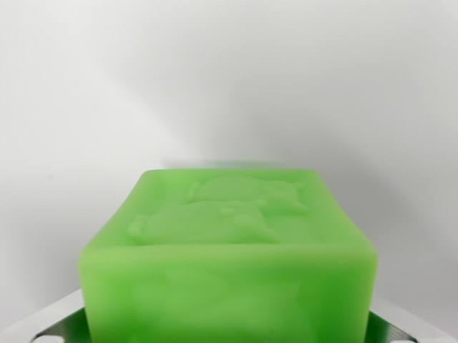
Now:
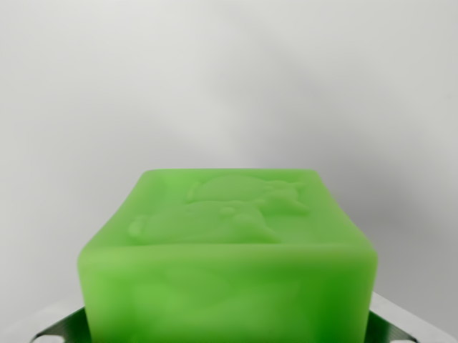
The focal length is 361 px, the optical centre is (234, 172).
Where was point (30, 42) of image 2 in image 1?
out of view
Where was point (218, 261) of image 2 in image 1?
moved
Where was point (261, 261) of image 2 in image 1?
moved
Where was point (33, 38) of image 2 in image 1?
out of view
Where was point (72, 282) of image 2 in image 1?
out of view
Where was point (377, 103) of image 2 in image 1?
out of view
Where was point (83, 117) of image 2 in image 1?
out of view
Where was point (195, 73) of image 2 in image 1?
out of view
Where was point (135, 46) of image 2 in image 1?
out of view
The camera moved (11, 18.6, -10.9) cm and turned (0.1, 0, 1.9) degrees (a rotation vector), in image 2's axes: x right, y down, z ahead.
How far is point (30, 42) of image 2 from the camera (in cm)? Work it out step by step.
Same point in image 1: out of view, so can't triangulate
Depth by eye ~ 26.5 cm
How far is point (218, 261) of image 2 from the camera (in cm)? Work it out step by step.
Same point in image 1: it moved, so can't triangulate
Depth by eye ~ 6.8 cm
